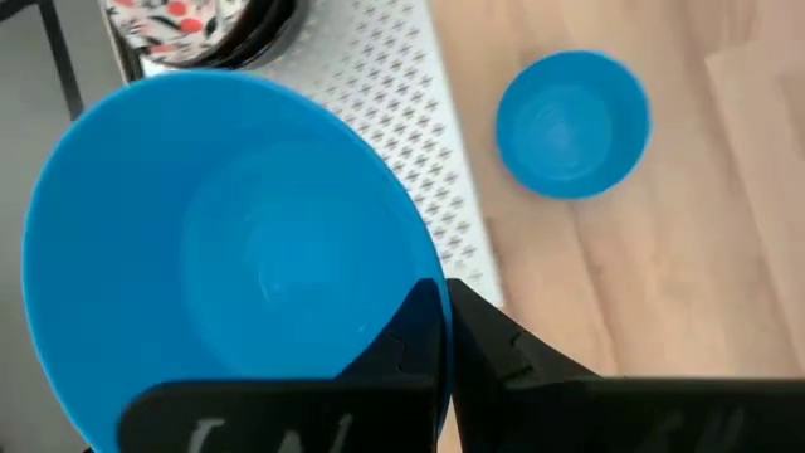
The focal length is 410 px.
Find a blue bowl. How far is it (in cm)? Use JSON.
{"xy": [574, 120], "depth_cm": 36.6}
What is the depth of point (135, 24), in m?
0.231
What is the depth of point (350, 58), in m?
0.272
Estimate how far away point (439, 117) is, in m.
0.261
